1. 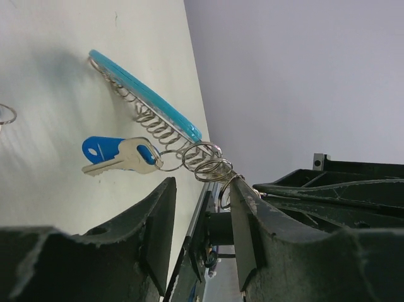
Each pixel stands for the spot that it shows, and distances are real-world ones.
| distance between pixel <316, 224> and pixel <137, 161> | 15 cm |
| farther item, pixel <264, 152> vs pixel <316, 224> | pixel <264, 152> |
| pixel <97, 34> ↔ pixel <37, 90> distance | 10 cm |
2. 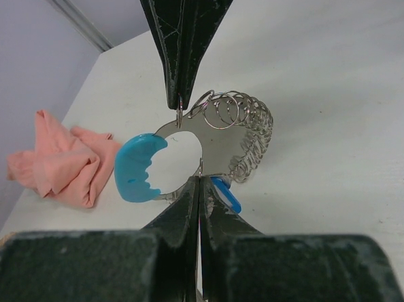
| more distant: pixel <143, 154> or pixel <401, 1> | pixel <401, 1> |
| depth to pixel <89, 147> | 45 cm |
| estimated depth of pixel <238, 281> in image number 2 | 3 cm |
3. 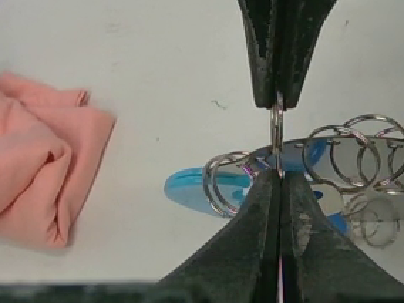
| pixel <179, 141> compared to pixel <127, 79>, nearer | pixel <179, 141> |
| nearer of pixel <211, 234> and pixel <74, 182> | pixel <211, 234> |
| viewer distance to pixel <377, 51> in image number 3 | 34 cm |
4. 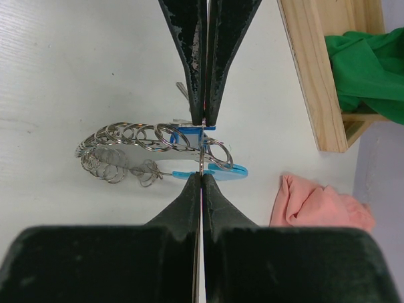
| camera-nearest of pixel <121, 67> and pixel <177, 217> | pixel <177, 217> |
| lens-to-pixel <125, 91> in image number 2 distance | 55 cm |
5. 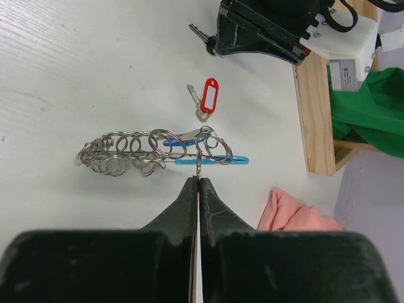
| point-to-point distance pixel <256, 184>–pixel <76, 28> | 33 cm |
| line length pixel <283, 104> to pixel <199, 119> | 19 cm |
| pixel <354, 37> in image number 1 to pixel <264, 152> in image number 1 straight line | 36 cm |
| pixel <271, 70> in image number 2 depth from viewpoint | 35 cm |
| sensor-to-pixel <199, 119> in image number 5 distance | 34 cm |
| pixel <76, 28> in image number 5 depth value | 25 cm |
